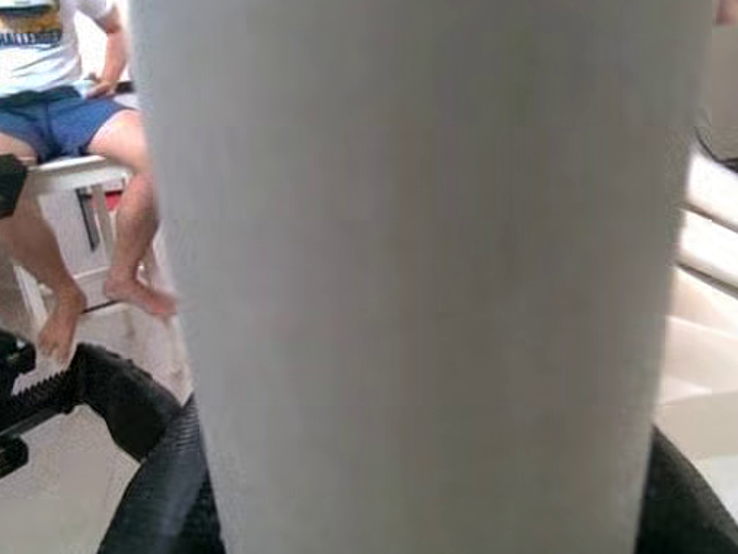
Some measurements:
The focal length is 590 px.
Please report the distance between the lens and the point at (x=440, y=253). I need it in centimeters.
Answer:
That's 4.7 cm.
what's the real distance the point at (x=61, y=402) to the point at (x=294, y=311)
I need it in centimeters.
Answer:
Estimated: 16.6 cm.
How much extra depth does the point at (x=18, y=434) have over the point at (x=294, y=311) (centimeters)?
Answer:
The point at (x=18, y=434) is 12.9 cm farther back.
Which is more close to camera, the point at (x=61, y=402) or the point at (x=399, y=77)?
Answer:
the point at (x=399, y=77)
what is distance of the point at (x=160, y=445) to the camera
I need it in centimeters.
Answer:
It's roughly 7.3 cm from the lens.
